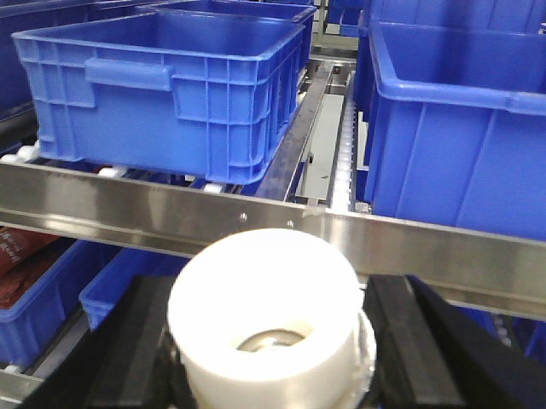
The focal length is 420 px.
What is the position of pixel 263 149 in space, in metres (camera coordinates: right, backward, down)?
(-0.012, -0.557, -0.054)

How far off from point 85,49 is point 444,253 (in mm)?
479

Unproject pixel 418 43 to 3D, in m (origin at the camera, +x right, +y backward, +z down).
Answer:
(0.280, -0.828, -0.284)

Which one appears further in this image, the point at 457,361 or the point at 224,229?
the point at 224,229

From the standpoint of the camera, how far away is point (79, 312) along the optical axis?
3.224ft

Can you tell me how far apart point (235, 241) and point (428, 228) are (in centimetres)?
38.8

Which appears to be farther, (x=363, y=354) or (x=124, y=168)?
(x=124, y=168)

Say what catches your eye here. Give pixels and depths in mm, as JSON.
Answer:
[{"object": "large box", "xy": [452, 163], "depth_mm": 449}, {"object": "steel shelf rail", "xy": [171, 214], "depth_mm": 516}]

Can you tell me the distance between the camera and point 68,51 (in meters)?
0.526

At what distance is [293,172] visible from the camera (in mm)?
586

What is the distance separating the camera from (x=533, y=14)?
787 millimetres

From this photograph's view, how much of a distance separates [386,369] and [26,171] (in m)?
0.551

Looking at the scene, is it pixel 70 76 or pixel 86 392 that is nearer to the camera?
pixel 86 392

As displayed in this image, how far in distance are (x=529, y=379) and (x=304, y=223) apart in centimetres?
41.1

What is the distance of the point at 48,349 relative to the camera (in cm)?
88.7

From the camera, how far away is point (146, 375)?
3.12 inches

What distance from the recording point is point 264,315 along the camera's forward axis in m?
0.111

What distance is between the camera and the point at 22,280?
0.987 metres
